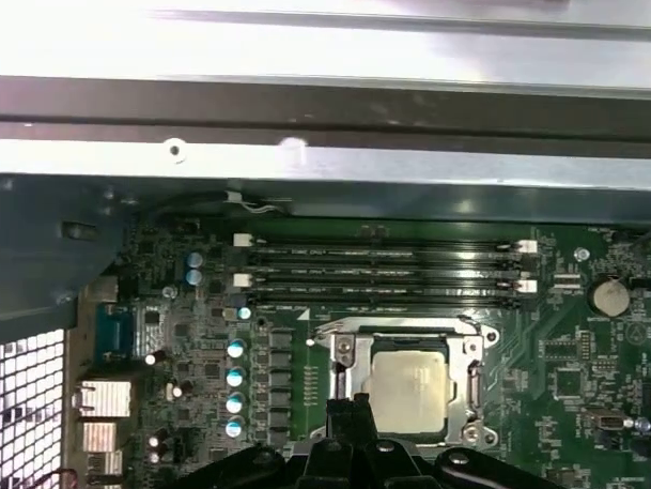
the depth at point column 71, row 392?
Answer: 19.0 centimetres
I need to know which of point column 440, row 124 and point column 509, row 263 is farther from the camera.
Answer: Point column 509, row 263
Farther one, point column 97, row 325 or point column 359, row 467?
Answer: Point column 97, row 325
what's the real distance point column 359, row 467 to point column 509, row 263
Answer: 15.5 centimetres
